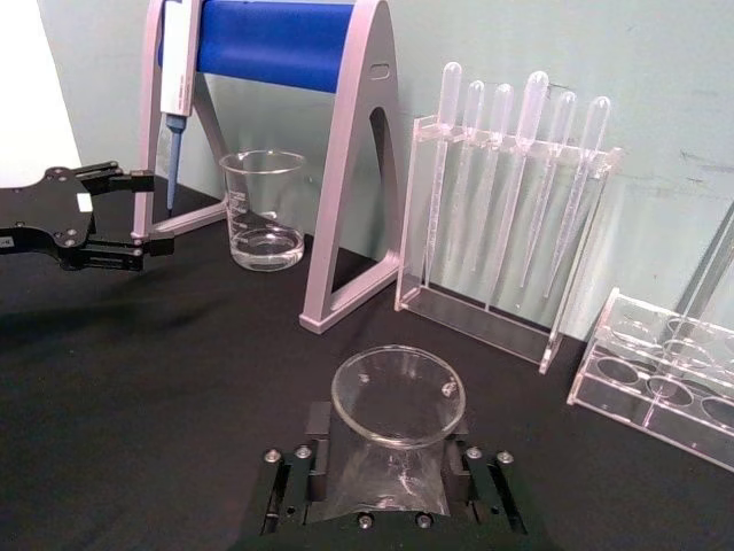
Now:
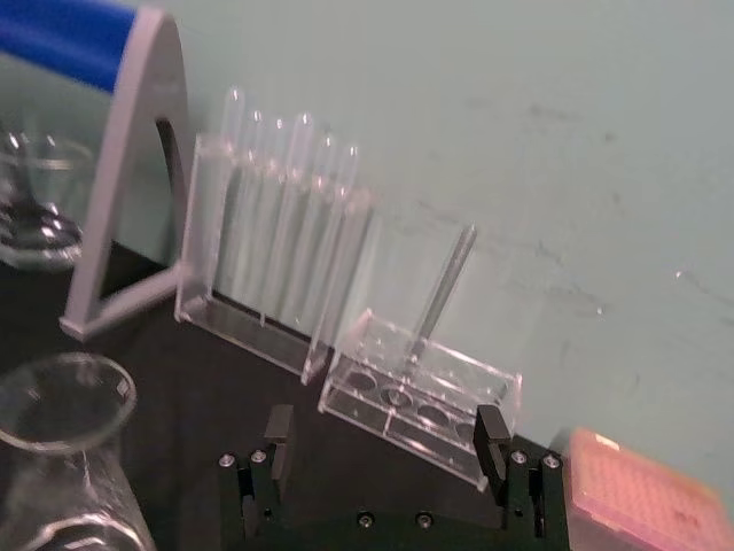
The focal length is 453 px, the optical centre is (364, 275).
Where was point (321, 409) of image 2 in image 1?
[571, 401]
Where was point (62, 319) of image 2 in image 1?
[301, 314]
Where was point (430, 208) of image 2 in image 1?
[699, 158]
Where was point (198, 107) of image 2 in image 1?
[401, 93]
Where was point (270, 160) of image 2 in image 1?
[494, 132]
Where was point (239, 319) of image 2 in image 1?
[464, 308]
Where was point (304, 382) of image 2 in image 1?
[542, 372]
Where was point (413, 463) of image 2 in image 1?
[706, 471]
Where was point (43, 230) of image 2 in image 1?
[267, 236]
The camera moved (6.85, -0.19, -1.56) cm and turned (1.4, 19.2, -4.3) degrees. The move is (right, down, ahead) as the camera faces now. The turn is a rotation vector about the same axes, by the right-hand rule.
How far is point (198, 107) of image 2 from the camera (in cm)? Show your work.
Same point in image 1: (401, 93)
Lens distortion: small
With the camera's turn undone = (401, 93) rotated by (-1.4, -19.2, 4.3) degrees = (261, 99)
Shift in x = 261 − 198 = 63 px
Pixels from centre = 261 − 364 = -103 px
Depth = (focal length × move right − pixels from centre × move ahead) ÷ shift = (453 × 6.85 − (-103) × (-1.56)) ÷ 63 = (3103.05 − 160.68) ÷ 63 = 2942.37 ÷ 63 = 46.7 cm
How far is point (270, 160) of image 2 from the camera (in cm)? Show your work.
Same point in image 1: (494, 132)
Lens distortion: small
With the camera's turn undone = (494, 132) rotated by (-1.4, -19.2, 4.3) degrees = (348, 154)
Shift in x = 348 − 270 = 78 px
Pixels from centre = 348 − 364 = -16 px
Depth = (focal length × move right − pixels from centre × move ahead) ÷ shift = (453 × 6.85 − (-16) × (-1.56)) ÷ 78 = (3103.05 − 24.96) ÷ 78 = 3078.09 ÷ 78 = 39.5 cm
